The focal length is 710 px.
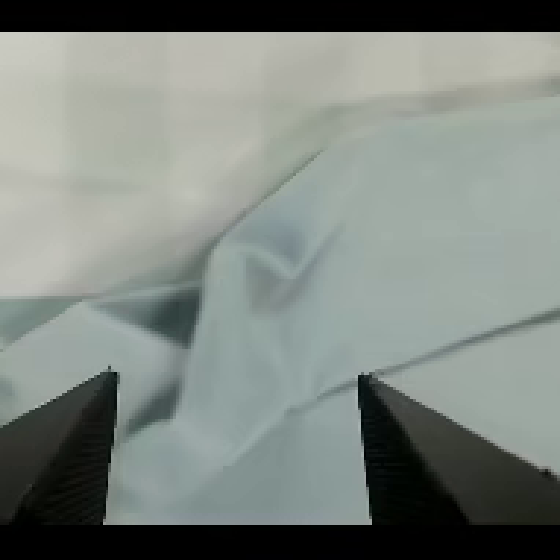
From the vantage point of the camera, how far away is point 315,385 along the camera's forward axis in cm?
31.0

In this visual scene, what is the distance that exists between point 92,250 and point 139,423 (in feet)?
0.231

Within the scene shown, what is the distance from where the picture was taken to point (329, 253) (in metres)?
0.308

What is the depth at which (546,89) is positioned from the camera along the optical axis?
35.3 centimetres

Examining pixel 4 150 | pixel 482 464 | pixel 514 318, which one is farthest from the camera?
pixel 514 318

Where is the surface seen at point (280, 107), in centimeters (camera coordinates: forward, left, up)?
(28.6, 0.0, 7.0)

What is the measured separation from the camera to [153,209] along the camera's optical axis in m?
0.266

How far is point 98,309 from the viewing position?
0.856 ft

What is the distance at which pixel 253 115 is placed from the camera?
0.921 ft

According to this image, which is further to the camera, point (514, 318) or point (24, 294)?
point (514, 318)

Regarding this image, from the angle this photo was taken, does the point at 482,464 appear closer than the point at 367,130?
Yes

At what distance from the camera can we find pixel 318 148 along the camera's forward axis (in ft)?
0.972

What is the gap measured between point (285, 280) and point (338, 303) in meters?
0.030

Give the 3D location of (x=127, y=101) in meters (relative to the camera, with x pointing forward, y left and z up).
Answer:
(0.256, 0.056, 0.065)

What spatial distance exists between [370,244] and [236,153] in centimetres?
7.7

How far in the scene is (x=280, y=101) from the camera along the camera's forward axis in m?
0.285

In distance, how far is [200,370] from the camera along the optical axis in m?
0.281

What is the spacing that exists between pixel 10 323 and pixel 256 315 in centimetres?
9.8

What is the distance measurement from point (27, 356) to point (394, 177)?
0.567 ft

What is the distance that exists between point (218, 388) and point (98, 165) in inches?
3.95

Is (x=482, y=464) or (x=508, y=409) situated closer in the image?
(x=482, y=464)

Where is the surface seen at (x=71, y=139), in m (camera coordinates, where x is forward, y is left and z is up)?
(0.249, 0.074, 0.050)

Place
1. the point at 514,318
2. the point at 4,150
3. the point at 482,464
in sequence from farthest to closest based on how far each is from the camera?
the point at 514,318 > the point at 4,150 > the point at 482,464
